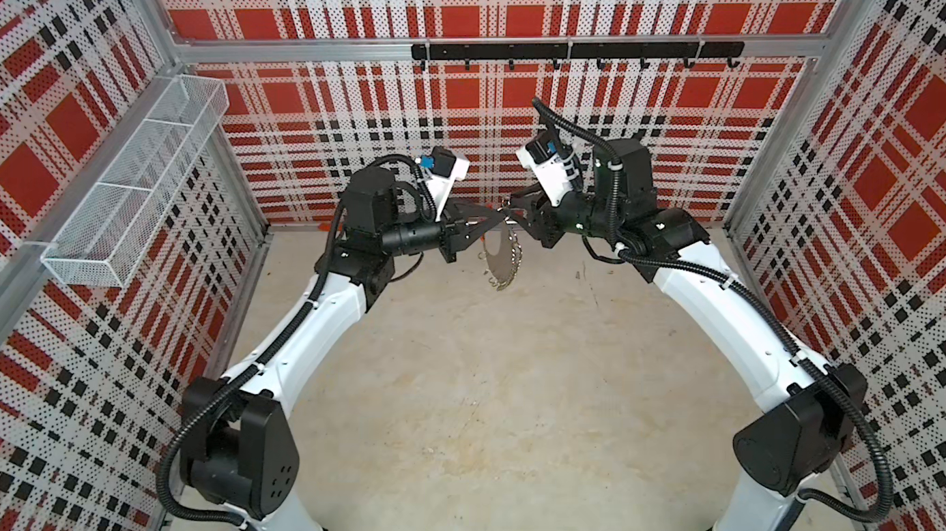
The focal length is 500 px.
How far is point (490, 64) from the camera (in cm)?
97.1
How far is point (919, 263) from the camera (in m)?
0.754
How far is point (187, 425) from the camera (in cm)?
43.1
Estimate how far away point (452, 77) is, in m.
0.994
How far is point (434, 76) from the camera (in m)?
0.992
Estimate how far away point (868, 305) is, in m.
0.854
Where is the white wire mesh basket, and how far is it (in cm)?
(103, 244), 69.8 cm
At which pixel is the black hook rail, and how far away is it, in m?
(690, 51), 0.904 m
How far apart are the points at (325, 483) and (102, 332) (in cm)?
42.3
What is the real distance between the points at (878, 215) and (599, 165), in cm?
57.3
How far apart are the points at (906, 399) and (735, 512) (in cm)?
41.0
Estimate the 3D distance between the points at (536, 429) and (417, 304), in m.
0.377
